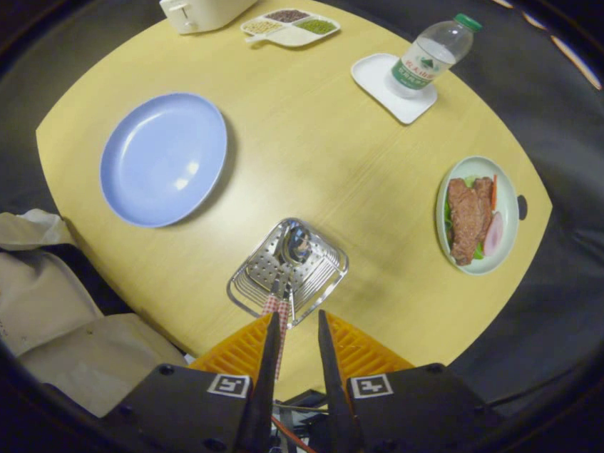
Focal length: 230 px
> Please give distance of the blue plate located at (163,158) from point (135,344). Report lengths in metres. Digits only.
0.314
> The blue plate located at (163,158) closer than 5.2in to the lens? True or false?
False
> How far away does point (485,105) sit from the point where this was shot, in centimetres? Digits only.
30.3
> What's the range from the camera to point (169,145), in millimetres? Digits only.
278
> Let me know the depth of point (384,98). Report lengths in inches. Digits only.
11.4
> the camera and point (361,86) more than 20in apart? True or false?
False
